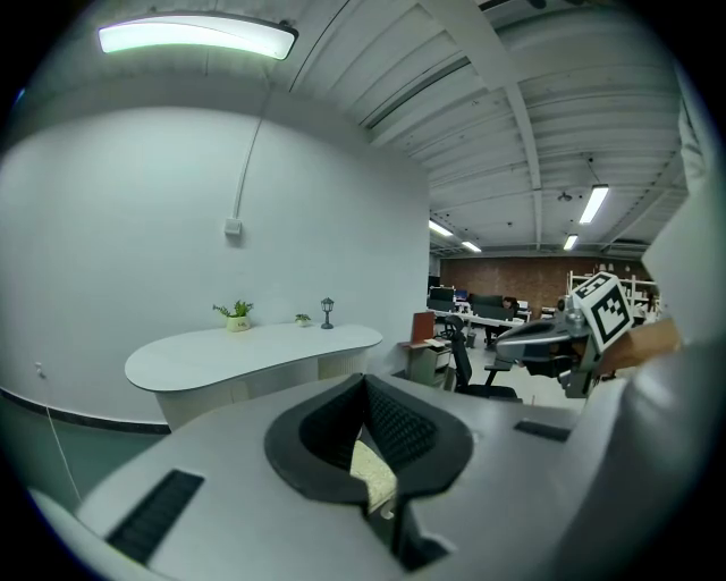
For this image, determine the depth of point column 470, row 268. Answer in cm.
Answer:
597.2 centimetres
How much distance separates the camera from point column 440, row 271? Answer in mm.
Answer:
6536 millimetres
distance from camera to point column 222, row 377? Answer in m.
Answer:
0.430 metres
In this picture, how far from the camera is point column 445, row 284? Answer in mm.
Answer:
6673 millimetres
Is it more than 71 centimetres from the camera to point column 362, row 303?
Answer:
yes
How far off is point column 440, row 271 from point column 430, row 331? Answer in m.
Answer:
5.122 metres
